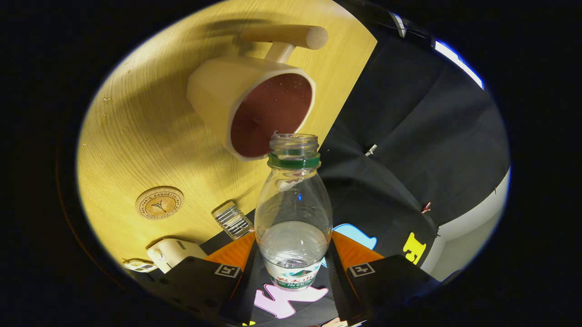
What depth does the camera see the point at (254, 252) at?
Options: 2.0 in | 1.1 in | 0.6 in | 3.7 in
3.7 in
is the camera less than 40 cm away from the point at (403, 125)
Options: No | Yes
No
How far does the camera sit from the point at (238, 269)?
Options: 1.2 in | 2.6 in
2.6 in
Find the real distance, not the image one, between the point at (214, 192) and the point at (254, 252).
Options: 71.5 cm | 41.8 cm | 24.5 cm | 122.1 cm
24.5 cm
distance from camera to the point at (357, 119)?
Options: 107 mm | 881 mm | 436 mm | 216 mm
881 mm
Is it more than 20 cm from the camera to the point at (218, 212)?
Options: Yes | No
Yes
